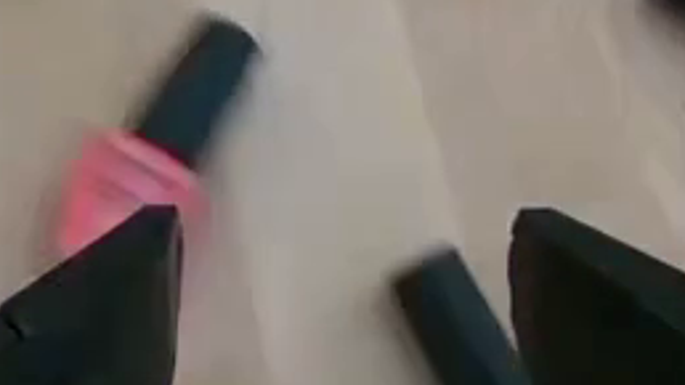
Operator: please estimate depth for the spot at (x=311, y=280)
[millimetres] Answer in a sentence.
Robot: From the look of it, the spot at (x=311, y=280) is 174 millimeters from the camera.
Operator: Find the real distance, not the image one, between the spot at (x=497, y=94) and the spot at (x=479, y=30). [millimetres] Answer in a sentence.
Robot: Measured point to point, the spot at (x=497, y=94) and the spot at (x=479, y=30) are 17 millimeters apart.
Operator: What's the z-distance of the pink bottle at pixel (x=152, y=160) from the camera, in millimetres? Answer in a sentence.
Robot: The distance from the camera to the pink bottle at pixel (x=152, y=160) is 158 millimeters.
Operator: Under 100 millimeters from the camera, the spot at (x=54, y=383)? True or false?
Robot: true
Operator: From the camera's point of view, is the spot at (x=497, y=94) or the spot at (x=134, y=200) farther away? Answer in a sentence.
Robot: Looking at the spot at (x=134, y=200) and the spot at (x=497, y=94), the one further back is the spot at (x=497, y=94).
